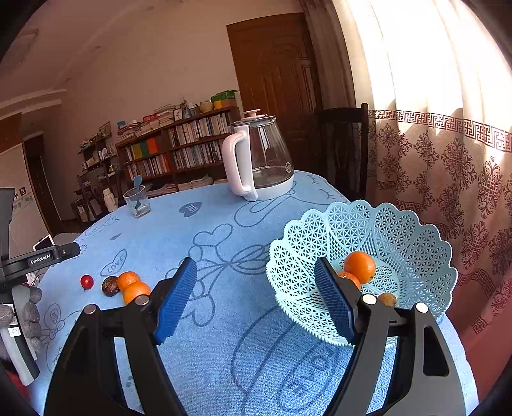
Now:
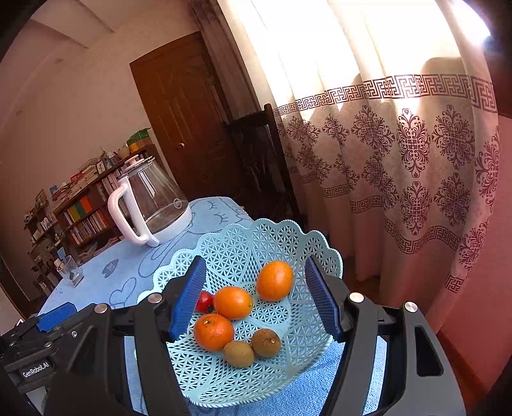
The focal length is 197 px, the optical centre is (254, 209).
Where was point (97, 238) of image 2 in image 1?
[153, 180]
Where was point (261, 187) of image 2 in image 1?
[336, 179]
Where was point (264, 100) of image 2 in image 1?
[361, 100]
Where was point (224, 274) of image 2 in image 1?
[343, 242]
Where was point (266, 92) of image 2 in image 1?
[366, 93]
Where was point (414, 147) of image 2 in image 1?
[489, 192]
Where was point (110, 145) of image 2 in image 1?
[193, 97]
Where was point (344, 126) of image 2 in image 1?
[436, 150]
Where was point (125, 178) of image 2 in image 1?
[245, 126]
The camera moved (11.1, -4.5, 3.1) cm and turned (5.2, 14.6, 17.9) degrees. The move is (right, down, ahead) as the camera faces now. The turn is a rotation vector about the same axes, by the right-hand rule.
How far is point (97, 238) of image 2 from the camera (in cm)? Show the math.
Same point in image 1: (153, 180)
Lens distortion: too large to triangulate
Depth by eye ~ 184.7 cm
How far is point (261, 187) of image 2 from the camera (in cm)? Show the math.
Same point in image 1: (336, 179)
Lens distortion: too large to triangulate
Depth by eye ~ 131.6 cm
